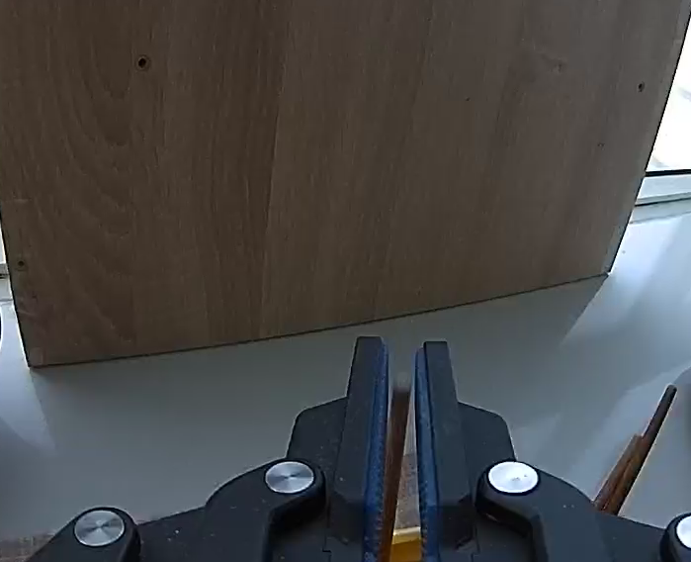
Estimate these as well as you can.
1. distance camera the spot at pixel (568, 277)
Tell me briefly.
58.2 cm from the camera.
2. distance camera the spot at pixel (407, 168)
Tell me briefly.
42.4 cm from the camera.
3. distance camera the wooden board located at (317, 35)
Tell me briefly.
34.1 cm from the camera.
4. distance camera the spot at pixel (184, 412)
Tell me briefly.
39.2 cm from the camera.
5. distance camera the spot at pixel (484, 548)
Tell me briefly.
7.5 cm from the camera.
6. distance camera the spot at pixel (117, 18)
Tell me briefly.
28.8 cm from the camera.
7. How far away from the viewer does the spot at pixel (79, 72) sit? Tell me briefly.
29.7 cm.
